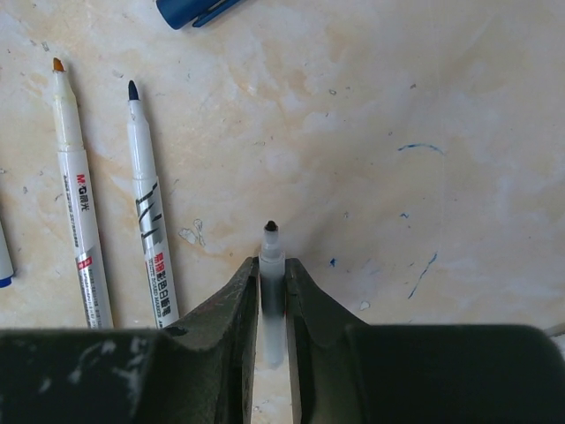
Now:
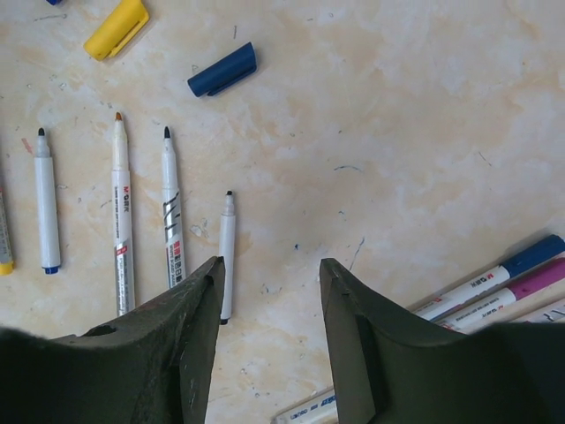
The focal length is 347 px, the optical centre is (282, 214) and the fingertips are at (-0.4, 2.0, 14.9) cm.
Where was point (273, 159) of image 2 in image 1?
[300, 132]
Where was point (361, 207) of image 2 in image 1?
[437, 208]
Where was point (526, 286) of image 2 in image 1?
out of view
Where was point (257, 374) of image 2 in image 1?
[275, 413]
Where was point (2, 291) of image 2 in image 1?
out of view
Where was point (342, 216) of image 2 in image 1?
[404, 221]
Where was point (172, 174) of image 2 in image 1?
[145, 157]
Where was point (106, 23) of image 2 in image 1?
out of view
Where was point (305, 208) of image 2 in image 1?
[348, 207]
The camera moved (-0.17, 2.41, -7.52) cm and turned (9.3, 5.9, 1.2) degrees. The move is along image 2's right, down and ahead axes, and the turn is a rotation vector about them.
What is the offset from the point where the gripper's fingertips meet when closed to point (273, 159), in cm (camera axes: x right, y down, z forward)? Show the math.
Match in image 1: (300, 132)
Lens distortion: small
Without the rotation = (300, 132) rotated by (-9.3, -5.9, -1.2) degrees = (263, 190)
Parallax in y = 190 - 159 = 31 px
Pixels from centre = 190 - 214 = -24 px
Depth = (focal length * move down - pixels from centre * move ahead) / parallax = (347 * 2.41 - (-24) * (-7.52)) / 31 = (836.27 - 180.48) / 31 = 655.79 / 31 = 21.2 cm
Right of the camera = (x - centre x) * depth / focal length = (273 - 282) * 21.2 / 347 = -0.5 cm
Down from the camera = (y - centre y) * depth / focal length = (159 - 214) * 21.2 / 347 = -3.4 cm
Offset = (right, down, depth) - fingertips = (-0.5, -3.4, 21.2) - (-0.4, 2.0, 14.9) = (-0.1, -5.4, 6.3) cm
Is that point where the fingertips would close? no
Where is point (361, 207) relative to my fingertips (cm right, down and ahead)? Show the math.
Match in image 1: (437, 208)
Lens distortion: small
Without the rotation = (437, 208) rotated by (-9.3, -5.9, -1.2) degrees = (397, 261)
Parallax in y = 261 - 207 = 54 px
Pixels from centre = 261 - 214 = 47 px
Depth = (focal length * move down - pixels from centre * move ahead) / parallax = (347 * 2.41 - 47 * (-7.52)) / 54 = (836.27 - (-353.44)) / 54 = 1189.71 / 54 = 22.0 cm
Right of the camera = (x - centre x) * depth / focal length = (361 - 282) * 22.0 / 347 = 5.0 cm
Down from the camera = (y - centre y) * depth / focal length = (207 - 214) * 22.0 / 347 = -0.4 cm
Offset = (right, down, depth) - fingertips = (5.0, -0.4, 22.0) - (-0.4, 2.0, 14.9) = (5.4, -2.4, 7.1) cm
Is that point where the fingertips would close? no
